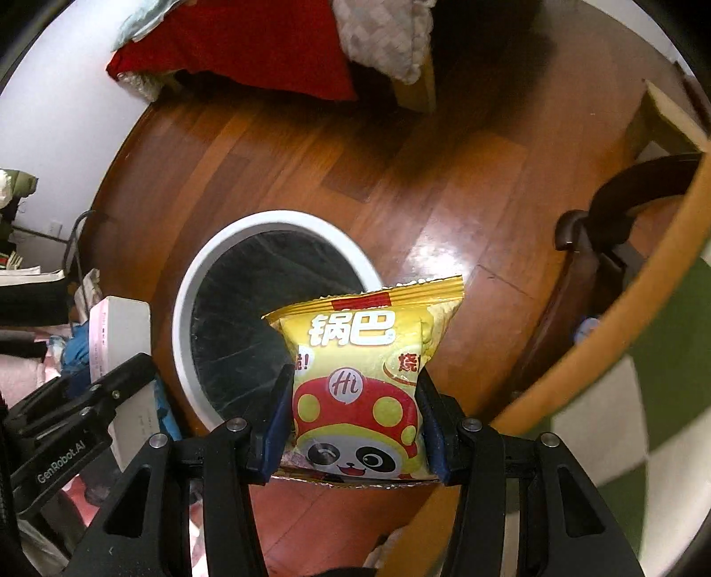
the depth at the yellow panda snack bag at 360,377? Its depth is about 0.091 m.
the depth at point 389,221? Its depth is about 0.499 m.
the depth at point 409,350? Its depth is about 0.094 m.
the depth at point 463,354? Its depth is about 0.437 m.
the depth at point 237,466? Its depth is about 0.062 m.
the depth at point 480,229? Its depth is about 0.449 m.
